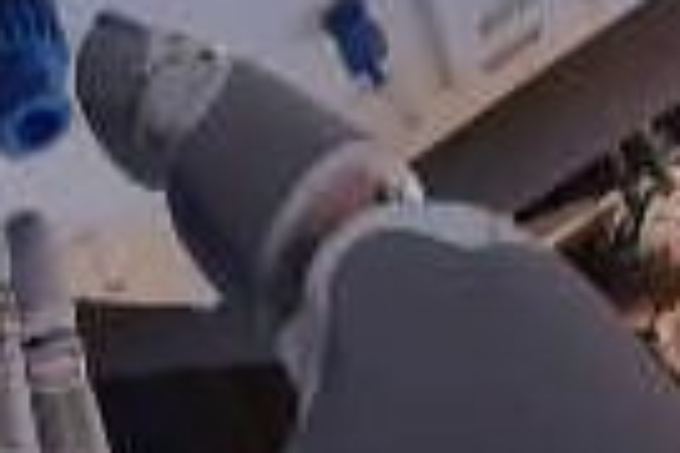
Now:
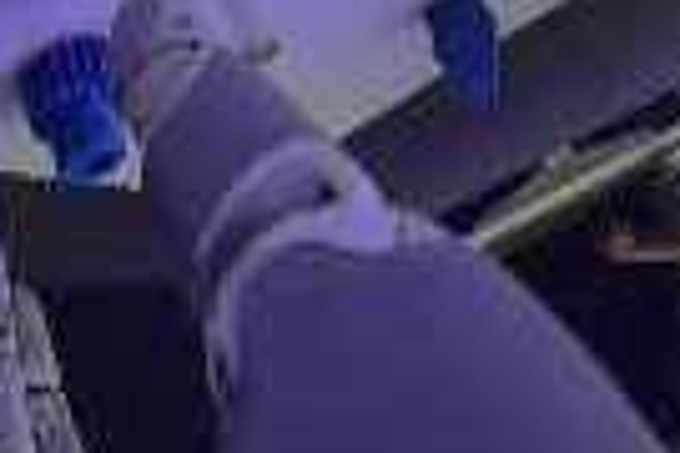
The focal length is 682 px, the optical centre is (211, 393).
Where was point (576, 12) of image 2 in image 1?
[460, 140]
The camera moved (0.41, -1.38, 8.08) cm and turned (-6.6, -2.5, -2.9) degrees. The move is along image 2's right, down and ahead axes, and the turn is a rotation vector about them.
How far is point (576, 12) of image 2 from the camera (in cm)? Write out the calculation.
In image 1: (460, 140)
Lens distortion: too large to triangulate
Depth ≈ 24.0 cm
